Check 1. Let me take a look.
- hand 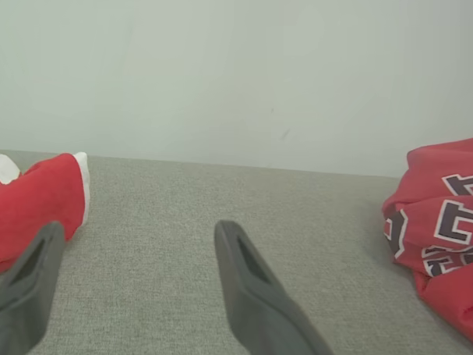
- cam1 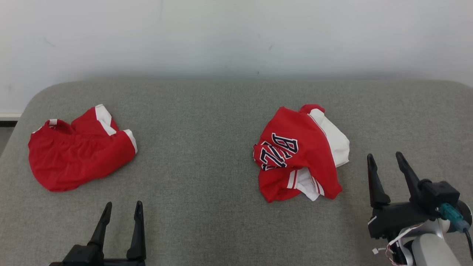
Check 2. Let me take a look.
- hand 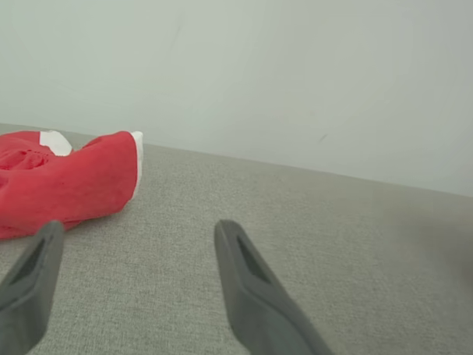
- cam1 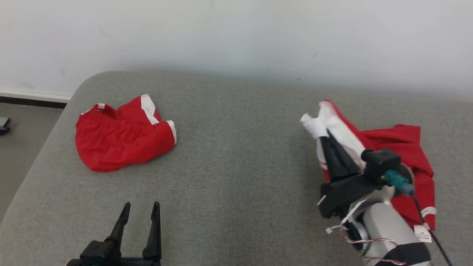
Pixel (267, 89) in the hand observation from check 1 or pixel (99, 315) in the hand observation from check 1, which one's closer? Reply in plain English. Looks like pixel (99, 315) in the hand observation from check 1.
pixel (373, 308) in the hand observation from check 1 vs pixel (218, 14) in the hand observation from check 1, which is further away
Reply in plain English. Pixel (218, 14) in the hand observation from check 1 is further away.
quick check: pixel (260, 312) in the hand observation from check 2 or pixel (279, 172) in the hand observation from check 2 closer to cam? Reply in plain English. Pixel (260, 312) in the hand observation from check 2.
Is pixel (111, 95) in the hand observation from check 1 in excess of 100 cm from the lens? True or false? False
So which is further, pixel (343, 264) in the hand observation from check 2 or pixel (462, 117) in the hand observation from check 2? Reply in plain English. My answer is pixel (462, 117) in the hand observation from check 2.
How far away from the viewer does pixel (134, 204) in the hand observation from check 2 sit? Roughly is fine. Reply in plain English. Roughly 32 cm from the viewpoint.
